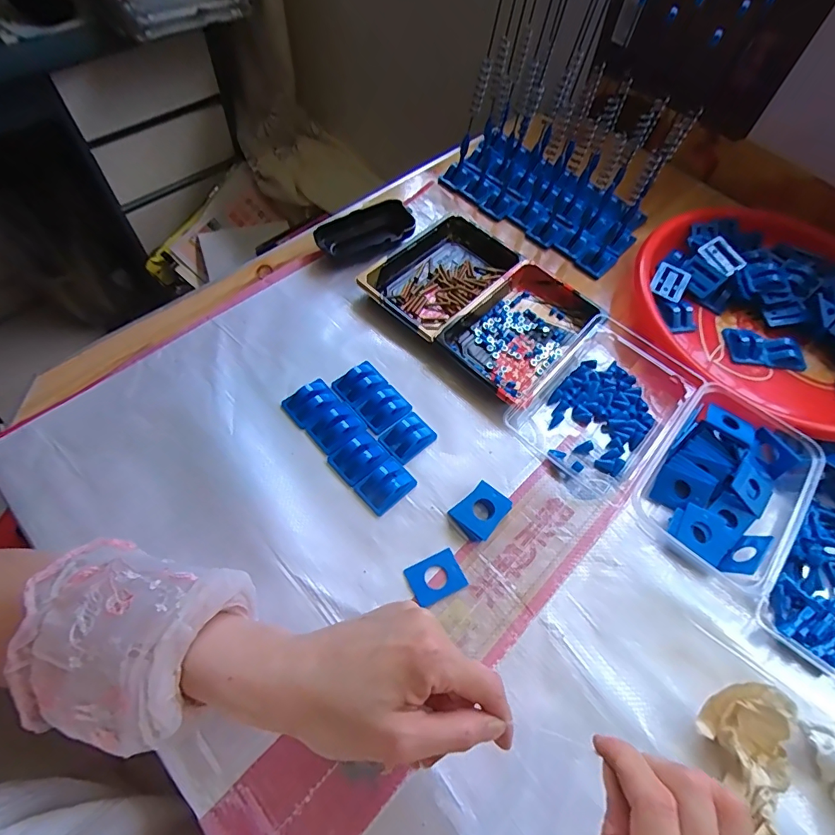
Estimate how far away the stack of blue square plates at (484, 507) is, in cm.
38.2
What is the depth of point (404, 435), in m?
0.398
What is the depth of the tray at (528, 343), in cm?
46.4
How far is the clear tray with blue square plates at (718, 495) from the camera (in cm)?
39.2
